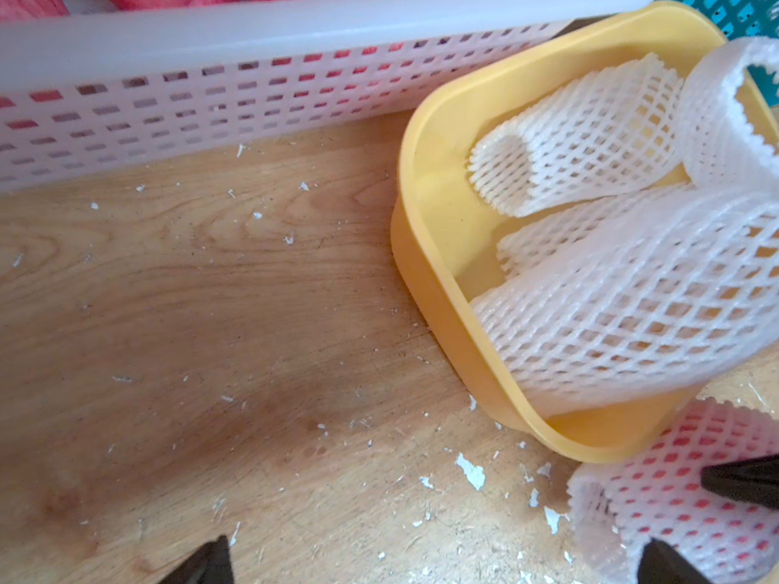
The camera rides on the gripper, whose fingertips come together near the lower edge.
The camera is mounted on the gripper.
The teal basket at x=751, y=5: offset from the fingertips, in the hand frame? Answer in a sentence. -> To land the fingertips on the teal basket at x=751, y=5, translate the gripper 7.2 inches to the right, 5.4 inches up and 9.0 inches forward.
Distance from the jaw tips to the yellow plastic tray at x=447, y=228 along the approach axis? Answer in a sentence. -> In the pointing direction, the distance still to close between the jaws and the yellow plastic tray at x=447, y=228 is 6.4 inches.
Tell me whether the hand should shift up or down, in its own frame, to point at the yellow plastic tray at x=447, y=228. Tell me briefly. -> Shift up.
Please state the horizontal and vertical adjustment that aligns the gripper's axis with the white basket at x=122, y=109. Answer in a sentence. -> The gripper should go 3.8 inches to the left and 3.5 inches up.
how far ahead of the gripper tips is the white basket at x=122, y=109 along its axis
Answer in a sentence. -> The forward offset of the white basket at x=122, y=109 from the gripper's fingertips along the gripper's axis is 3.2 inches.
